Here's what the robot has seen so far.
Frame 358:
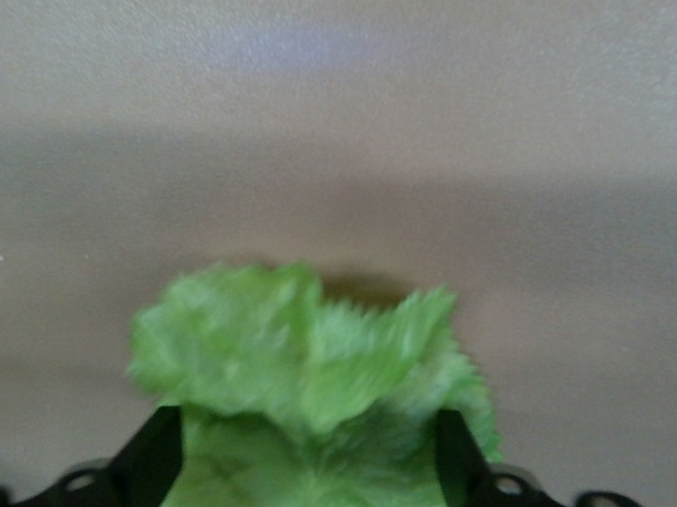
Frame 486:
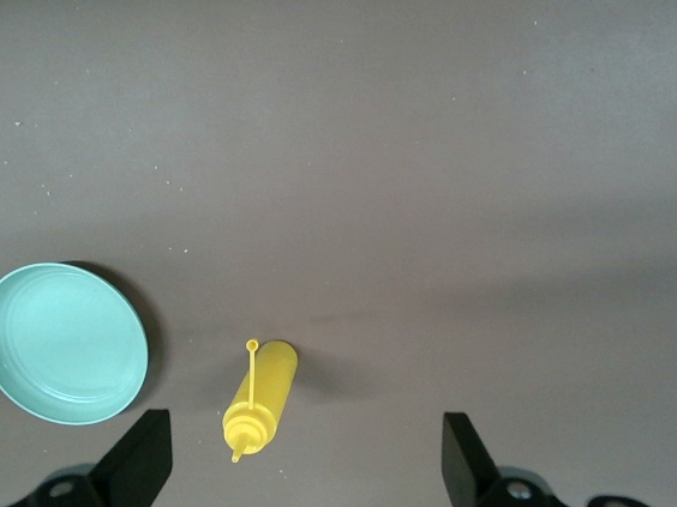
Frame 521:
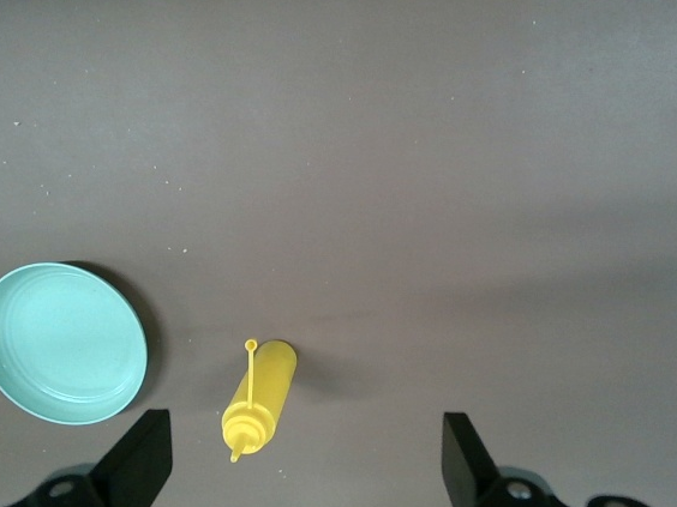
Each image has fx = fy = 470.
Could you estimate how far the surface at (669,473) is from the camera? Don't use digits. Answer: five hundred thirty-five millimetres
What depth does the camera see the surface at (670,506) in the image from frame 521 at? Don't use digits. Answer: five hundred forty-four millimetres
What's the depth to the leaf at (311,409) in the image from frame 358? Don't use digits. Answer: one hundred twenty-three millimetres
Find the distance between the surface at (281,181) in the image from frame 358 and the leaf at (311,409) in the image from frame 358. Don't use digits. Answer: sixty-four millimetres
